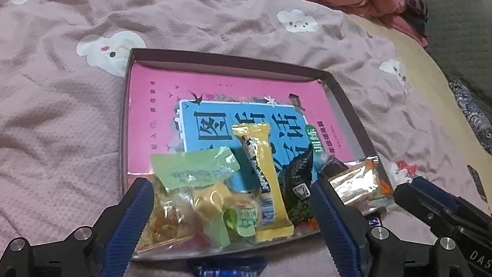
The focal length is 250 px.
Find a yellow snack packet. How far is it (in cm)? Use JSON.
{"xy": [274, 225], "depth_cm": 20.6}
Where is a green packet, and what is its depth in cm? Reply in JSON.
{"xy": [197, 167], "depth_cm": 20.8}
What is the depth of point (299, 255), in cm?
21.1
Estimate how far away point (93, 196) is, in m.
0.181
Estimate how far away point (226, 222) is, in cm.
17.5
